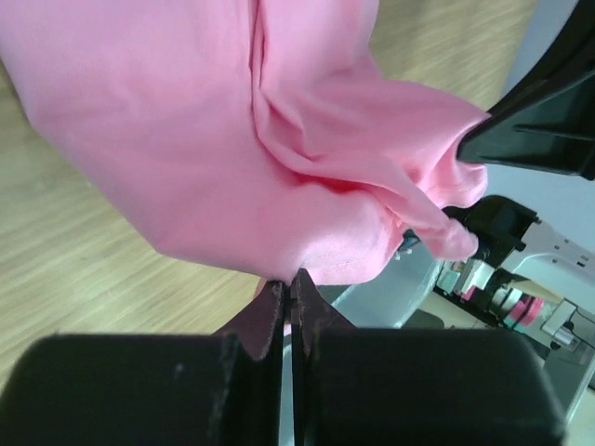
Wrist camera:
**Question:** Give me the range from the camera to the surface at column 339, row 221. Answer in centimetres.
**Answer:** Looks like 16.6 cm.

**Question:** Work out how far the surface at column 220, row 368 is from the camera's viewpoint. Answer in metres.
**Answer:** It's 0.032 m away.

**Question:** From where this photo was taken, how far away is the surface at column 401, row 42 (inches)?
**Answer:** I'd say 12.5 in.

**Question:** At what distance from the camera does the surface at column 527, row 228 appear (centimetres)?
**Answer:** It's about 46.0 cm away.

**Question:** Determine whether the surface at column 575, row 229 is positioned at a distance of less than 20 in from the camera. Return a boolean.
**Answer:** false

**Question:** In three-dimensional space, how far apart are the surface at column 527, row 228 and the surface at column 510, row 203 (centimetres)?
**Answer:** Roughly 3.9 cm.

